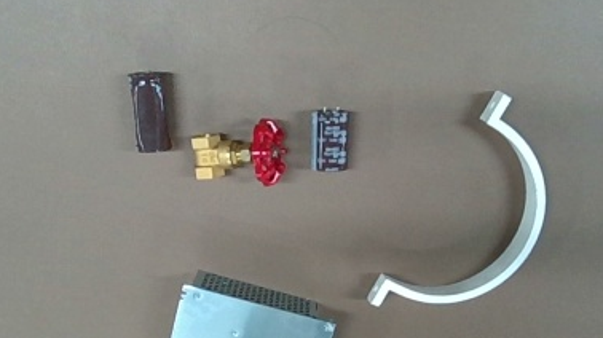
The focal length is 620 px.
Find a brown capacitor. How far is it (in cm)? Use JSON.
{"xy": [150, 86], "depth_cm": 47.7}
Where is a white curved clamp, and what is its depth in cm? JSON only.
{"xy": [496, 273], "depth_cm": 51.1}
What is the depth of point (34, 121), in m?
0.511
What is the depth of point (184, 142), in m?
0.512
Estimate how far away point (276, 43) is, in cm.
48.7
